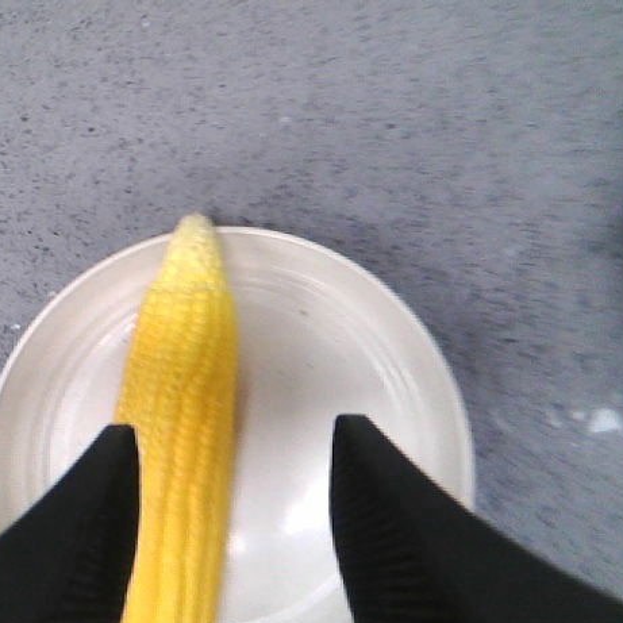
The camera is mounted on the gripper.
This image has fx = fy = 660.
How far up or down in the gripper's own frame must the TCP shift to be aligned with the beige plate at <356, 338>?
You'd move 44 mm down.
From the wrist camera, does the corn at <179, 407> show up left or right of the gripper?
Left, no doubt.
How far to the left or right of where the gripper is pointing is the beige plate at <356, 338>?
53 mm right, approximately.
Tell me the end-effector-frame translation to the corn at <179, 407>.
Move the gripper 19 mm left, 51 mm down and 109 mm forward.
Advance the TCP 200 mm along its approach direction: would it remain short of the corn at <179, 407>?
No.
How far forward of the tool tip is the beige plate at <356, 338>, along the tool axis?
I'd say 152 mm.
